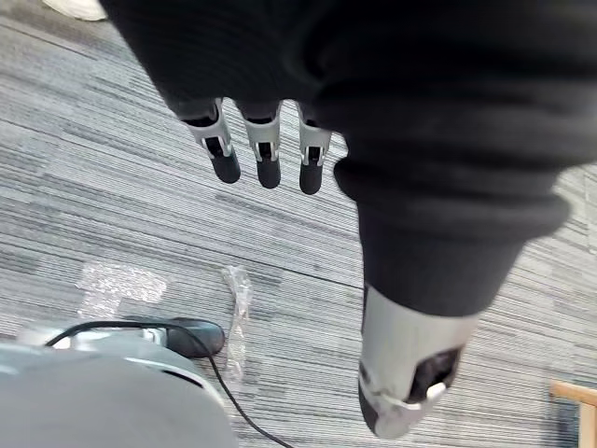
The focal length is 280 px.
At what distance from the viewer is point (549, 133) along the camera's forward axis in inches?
1.53

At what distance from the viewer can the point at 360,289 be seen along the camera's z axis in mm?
671

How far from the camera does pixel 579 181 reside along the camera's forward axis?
3.259 feet

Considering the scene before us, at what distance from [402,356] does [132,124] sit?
26.60 inches

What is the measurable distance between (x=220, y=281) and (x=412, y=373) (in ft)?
1.787

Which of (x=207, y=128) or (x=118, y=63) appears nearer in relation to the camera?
(x=207, y=128)

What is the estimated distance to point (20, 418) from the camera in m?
0.129

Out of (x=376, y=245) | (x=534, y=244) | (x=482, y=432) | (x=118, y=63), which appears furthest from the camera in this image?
(x=534, y=244)

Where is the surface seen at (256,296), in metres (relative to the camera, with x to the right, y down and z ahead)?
(-0.104, 0.132, 0.594)

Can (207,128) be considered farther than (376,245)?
Yes

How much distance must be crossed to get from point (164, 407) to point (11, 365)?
3.49 inches

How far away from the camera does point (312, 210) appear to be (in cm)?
66.6

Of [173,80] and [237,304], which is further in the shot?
[237,304]

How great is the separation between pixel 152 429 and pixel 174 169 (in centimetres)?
51.9

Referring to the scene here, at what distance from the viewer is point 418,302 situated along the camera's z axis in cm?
6.4

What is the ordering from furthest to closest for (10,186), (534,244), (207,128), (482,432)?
1. (534,244)
2. (482,432)
3. (10,186)
4. (207,128)

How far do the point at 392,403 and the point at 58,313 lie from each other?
614mm

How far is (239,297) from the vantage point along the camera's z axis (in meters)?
0.583

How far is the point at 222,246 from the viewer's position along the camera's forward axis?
23.15 inches

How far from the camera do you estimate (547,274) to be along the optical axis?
864mm

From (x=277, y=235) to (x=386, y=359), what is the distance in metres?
0.561

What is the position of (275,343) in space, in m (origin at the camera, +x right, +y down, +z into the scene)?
(-0.063, 0.229, 0.591)

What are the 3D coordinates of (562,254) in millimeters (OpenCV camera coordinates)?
(825, 66, 900)
